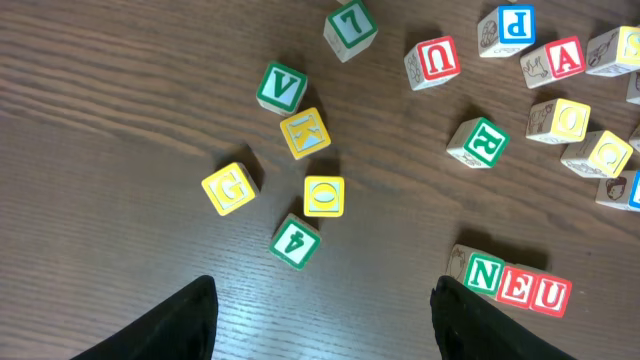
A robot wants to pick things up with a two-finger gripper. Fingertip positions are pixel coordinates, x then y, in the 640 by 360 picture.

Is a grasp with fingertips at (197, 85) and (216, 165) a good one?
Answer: No

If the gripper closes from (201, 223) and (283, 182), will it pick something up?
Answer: Yes

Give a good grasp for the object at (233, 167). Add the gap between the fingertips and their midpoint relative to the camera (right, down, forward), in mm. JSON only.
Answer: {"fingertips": [[206, 203], [263, 170]], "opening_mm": 53, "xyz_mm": [-70, 5, 260]}

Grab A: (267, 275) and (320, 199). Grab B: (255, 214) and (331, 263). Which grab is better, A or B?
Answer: B

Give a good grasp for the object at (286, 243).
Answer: [[267, 219], [321, 255]]

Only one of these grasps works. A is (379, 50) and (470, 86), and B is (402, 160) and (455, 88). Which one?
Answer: A

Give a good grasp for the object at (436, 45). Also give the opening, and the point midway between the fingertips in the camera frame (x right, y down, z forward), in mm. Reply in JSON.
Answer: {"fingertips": [[399, 104], [453, 33]], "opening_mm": 76, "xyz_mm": [87, -93, 270]}

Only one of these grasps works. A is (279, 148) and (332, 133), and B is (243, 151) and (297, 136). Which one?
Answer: A

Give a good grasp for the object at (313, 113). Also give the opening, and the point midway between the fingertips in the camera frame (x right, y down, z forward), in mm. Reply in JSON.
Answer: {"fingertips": [[264, 138], [326, 88]], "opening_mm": 65, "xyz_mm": [-21, -54, 263]}

